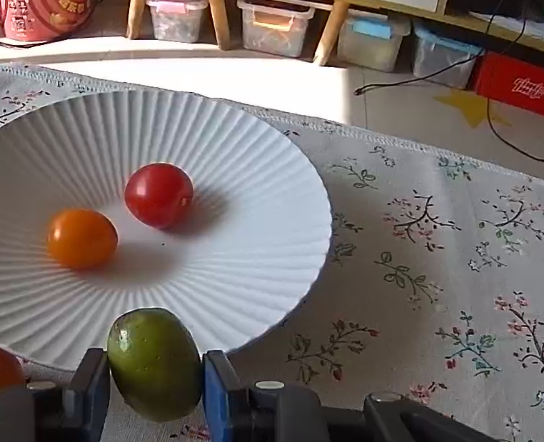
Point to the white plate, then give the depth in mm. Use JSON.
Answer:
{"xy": [229, 141], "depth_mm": 328}

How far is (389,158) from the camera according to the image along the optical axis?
0.400 m

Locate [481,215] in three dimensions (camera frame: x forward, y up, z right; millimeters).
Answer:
(371, 5, 156)

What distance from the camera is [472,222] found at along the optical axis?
36.3cm

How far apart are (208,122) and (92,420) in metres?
0.260

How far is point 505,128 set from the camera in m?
1.129

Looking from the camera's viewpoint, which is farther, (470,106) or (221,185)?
(470,106)

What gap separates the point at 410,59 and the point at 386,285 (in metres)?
1.068

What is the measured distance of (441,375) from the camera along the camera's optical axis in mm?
266

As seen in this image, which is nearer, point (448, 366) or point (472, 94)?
point (448, 366)

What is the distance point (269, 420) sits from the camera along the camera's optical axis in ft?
0.320

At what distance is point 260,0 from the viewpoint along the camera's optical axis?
115.3cm

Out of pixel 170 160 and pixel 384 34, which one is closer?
pixel 170 160

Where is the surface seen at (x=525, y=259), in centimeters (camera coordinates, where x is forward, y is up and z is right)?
(34.5, -2.5, 18.2)

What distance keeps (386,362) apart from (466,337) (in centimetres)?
5.6

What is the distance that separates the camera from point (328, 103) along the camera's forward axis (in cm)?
109.1

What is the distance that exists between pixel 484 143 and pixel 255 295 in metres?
0.973

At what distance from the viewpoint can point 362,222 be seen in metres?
0.346
